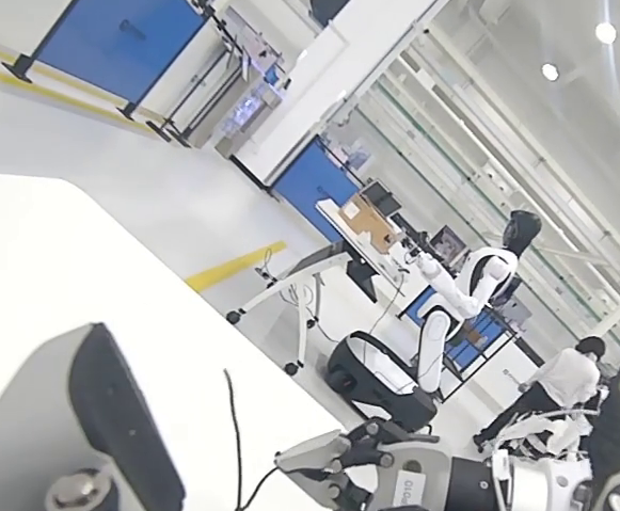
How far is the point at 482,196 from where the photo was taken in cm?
552.2

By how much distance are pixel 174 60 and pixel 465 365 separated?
369.9 centimetres

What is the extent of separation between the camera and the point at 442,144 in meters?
5.572

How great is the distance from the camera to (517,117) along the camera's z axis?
17.380 ft

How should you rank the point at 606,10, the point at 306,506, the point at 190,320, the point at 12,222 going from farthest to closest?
1. the point at 606,10
2. the point at 190,320
3. the point at 12,222
4. the point at 306,506

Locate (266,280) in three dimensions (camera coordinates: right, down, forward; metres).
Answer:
(-0.306, 0.178, 3.719)

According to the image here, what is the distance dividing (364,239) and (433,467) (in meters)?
2.224

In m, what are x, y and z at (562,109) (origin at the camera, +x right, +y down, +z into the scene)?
(2.525, -1.476, 5.108)

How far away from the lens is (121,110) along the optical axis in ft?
14.870

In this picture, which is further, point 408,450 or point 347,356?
point 347,356

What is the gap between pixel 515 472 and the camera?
0.964ft

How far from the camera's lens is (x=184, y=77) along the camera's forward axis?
4.938 meters

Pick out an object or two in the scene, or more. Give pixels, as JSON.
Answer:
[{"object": "zip tie", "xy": [239, 461]}]

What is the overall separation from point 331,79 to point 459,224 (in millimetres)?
2201

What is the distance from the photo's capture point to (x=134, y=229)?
280.1 cm

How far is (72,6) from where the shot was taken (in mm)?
3332

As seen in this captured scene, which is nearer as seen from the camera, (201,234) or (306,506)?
(306,506)

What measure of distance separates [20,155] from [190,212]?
1.358 m
